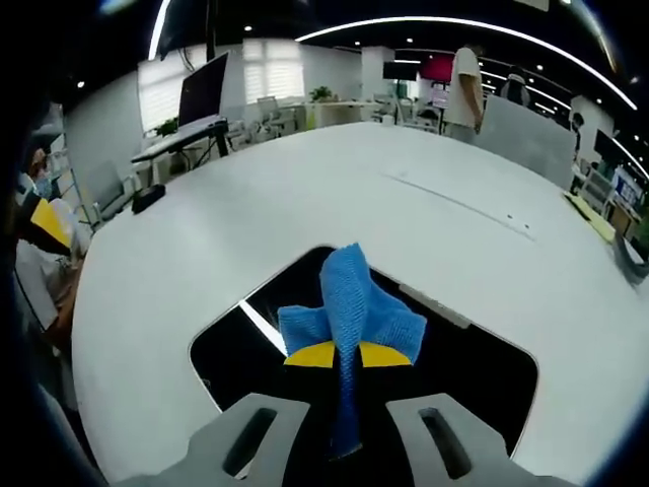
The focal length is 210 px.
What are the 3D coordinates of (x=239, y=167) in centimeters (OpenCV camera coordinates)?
(-22.2, -18.2, 42.2)

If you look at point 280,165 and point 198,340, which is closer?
point 198,340

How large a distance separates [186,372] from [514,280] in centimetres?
30.6

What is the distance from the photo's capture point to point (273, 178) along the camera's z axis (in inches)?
13.97

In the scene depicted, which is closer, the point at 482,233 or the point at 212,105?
the point at 482,233

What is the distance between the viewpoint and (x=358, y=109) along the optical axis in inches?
135.02

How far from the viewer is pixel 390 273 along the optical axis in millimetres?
182

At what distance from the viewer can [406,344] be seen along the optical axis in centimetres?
11.2

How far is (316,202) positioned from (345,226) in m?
0.068

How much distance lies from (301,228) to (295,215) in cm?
3.0

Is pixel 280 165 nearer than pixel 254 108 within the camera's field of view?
Yes

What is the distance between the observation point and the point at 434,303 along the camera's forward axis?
149mm

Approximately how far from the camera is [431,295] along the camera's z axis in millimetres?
161

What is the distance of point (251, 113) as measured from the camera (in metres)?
3.413

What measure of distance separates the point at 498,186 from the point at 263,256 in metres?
0.462

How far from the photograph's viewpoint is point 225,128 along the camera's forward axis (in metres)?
0.612

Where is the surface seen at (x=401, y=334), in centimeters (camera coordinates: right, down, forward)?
(3.6, 5.0, 11.4)

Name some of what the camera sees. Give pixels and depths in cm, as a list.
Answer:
- blue cleaning cloth [351,297]: 12.0 cm
